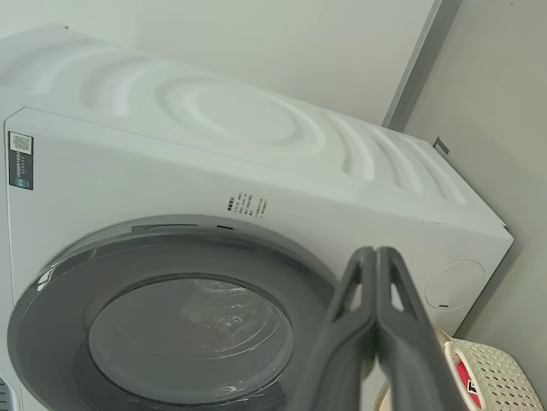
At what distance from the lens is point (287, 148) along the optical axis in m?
0.656

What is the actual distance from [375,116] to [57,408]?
0.971m

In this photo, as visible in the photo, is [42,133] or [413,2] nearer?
[42,133]

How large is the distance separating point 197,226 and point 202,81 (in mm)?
371

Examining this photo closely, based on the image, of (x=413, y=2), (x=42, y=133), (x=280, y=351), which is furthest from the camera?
(x=413, y=2)

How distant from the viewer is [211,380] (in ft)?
2.341

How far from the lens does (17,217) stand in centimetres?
57.5

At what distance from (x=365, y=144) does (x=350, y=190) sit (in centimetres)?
20.7

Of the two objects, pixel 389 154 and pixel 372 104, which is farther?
pixel 372 104

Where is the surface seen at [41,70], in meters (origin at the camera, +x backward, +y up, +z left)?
(-0.694, 0.196, 0.337)

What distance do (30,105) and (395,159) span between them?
53.9cm

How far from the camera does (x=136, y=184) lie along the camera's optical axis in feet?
1.785

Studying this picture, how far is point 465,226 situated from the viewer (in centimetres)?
56.6

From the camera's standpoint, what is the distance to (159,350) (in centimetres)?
68.0

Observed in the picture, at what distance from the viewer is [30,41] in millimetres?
799

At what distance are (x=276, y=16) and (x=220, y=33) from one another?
0.139m

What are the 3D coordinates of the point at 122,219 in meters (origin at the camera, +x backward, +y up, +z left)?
(-0.555, -0.020, 0.187)

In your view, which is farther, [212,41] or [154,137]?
[212,41]

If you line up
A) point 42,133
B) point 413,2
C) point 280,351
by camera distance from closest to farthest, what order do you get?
point 42,133, point 280,351, point 413,2

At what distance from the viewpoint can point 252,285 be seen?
59.0 centimetres

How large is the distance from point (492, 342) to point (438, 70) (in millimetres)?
756

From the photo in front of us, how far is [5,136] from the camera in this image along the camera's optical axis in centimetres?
54.0

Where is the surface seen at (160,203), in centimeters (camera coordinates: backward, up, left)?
(-54.8, 0.1, 13.9)
